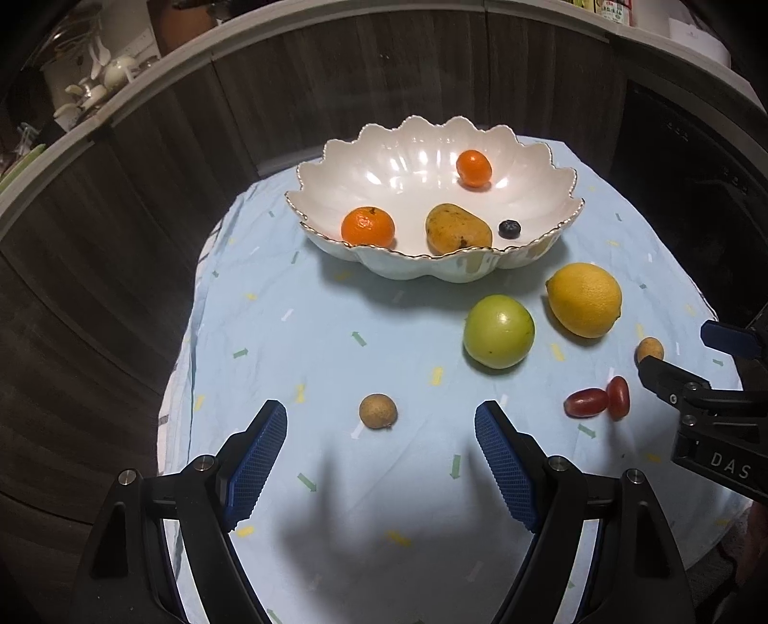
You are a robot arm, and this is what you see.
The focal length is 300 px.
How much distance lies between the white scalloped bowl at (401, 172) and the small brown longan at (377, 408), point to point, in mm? Approx. 295 millimetres.
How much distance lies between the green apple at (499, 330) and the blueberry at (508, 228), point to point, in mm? Approx. 135 millimetres.
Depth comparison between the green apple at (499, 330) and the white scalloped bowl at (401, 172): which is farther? The white scalloped bowl.
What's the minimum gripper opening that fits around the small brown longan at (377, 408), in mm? Approx. 23 millimetres.
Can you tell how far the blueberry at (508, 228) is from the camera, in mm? Approx. 251 millimetres.
